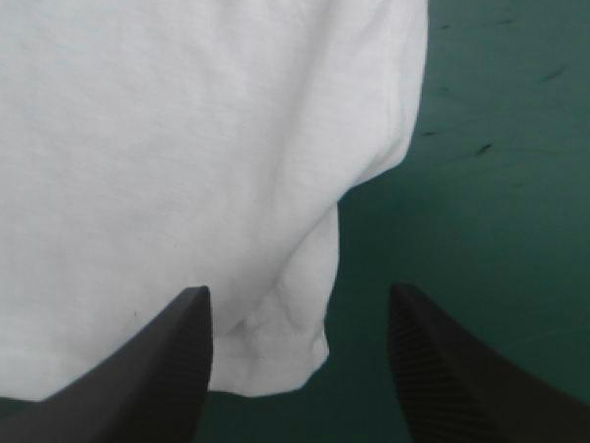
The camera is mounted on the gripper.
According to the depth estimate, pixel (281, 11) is 15.0 centimetres from the camera.
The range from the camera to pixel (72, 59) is 15.9 centimetres.
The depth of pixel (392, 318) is 11.8 centimetres.
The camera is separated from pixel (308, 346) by 16.7 centimetres.
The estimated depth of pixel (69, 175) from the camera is 17.0 centimetres.
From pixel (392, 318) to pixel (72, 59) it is 13.1 centimetres.
